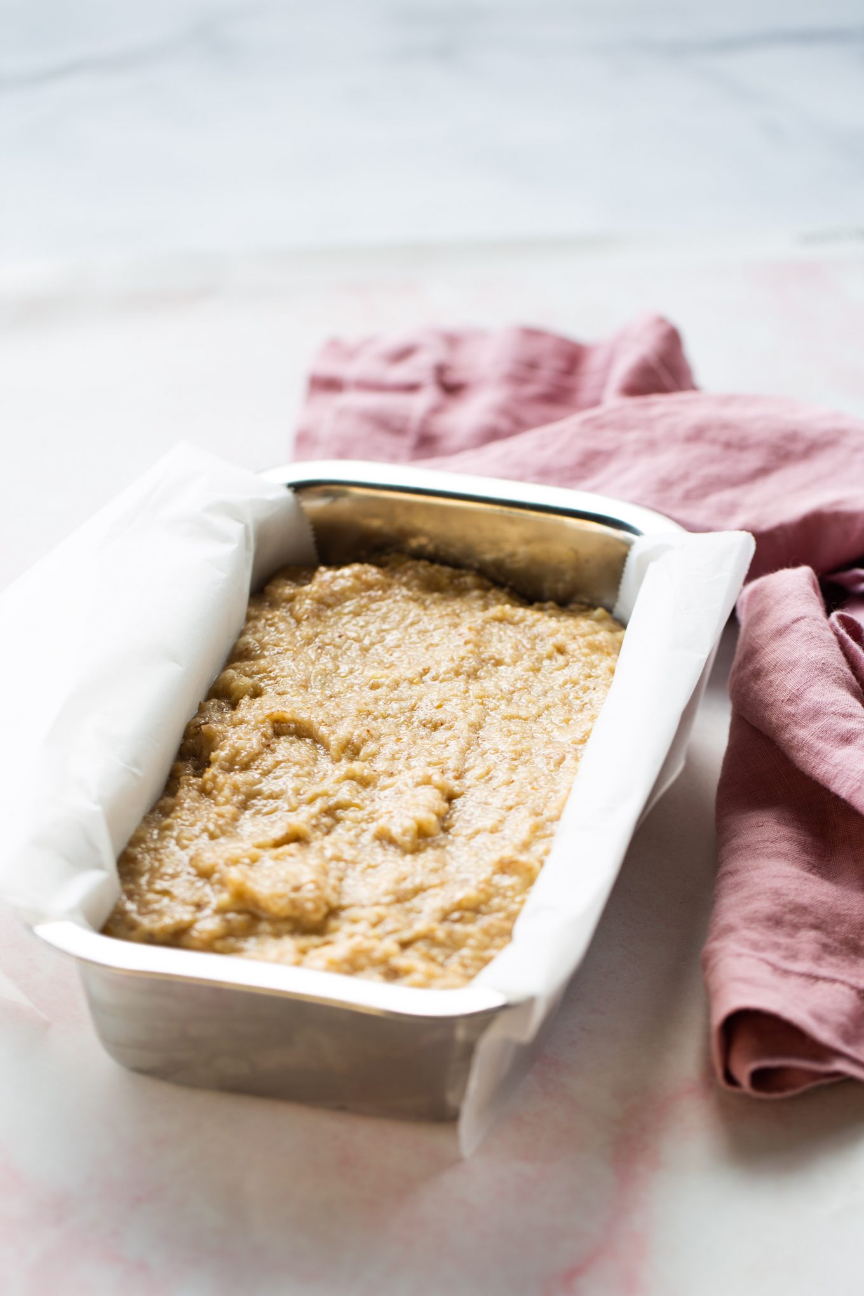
I want to know how far the stainless steel loaf pan located at (325, 1006) is from the camera. 483 mm.
Quick one: depth of the spot at (592, 1068)? 541 mm.
How far does the camera sit from the mashed banana batter located at (373, 775)? 574 mm.
